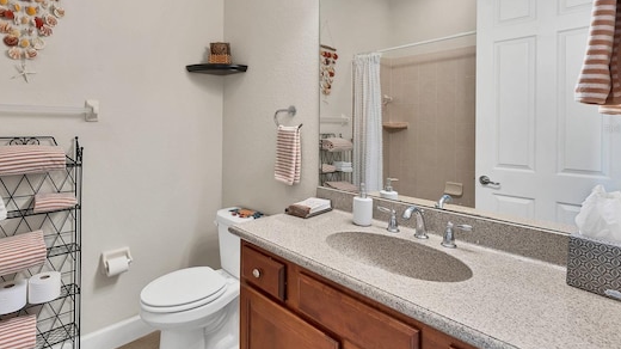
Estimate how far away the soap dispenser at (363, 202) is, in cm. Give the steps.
Edge pixels: (362, 183), (362, 226)
Actual span: about 17.8 cm
Span in pixels = 226 - 183 = 43 px
Focal length: about 330 px
Distance = focal length * actual span / span in pixels = 330 * 17.8 / 43 = 136.6 cm
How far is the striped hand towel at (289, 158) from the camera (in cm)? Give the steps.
Edge pixels: (289, 126), (287, 185)
Actual span: about 31.4 cm
Span in pixels = sqrt((289 - 287)^2 + (185 - 126)^2) = 59 px
Distance = focal length * actual span / span in pixels = 330 * 31.4 / 59 = 175.6 cm
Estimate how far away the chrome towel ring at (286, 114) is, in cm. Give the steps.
Edge pixels: (273, 120), (296, 107)
Actual span: about 14.7 cm
Span in pixels = sqrt((296 - 273)^2 + (120 - 107)^2) = 26 px
Distance = focal length * actual span / span in pixels = 330 * 14.7 / 26 = 186.6 cm
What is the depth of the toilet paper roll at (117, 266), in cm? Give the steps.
Edge pixels: (105, 269), (131, 261)
Actual span: about 15.1 cm
Span in pixels = sqrt((131 - 105)^2 + (269 - 261)^2) = 27 px
Distance = focal length * actual span / span in pixels = 330 * 15.1 / 27 = 184.6 cm
